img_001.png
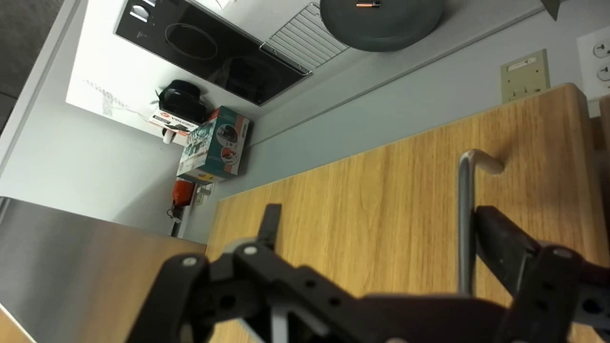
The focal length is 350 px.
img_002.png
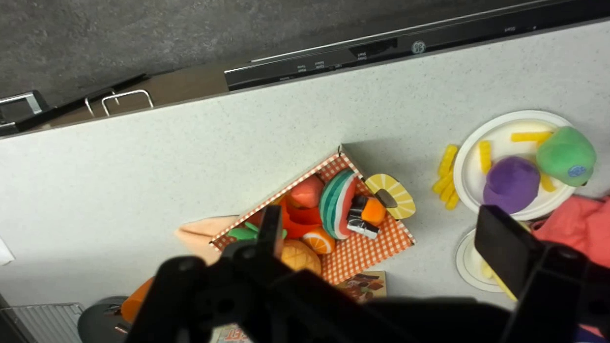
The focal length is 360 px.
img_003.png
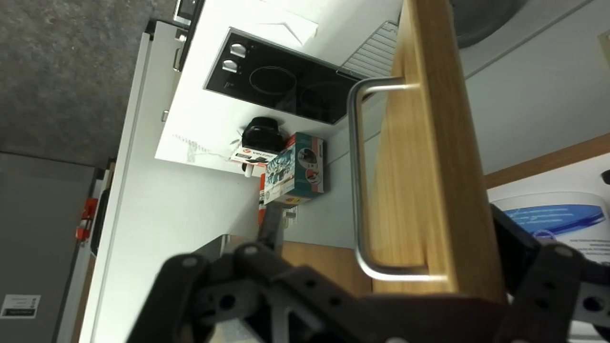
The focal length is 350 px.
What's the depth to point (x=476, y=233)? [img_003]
approximately 12.8 cm
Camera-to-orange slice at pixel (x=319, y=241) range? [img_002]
approximately 60.8 cm
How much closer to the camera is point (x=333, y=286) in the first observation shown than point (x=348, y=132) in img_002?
46.8 cm
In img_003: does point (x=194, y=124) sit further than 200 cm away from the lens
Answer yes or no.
no
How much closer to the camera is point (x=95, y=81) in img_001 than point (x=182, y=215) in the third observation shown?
39.6 cm
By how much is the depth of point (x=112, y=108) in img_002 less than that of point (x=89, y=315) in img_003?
60.0 cm
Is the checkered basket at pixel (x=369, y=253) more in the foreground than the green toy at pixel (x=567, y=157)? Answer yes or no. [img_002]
no
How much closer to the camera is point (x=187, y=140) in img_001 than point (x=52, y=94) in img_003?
144.6 cm
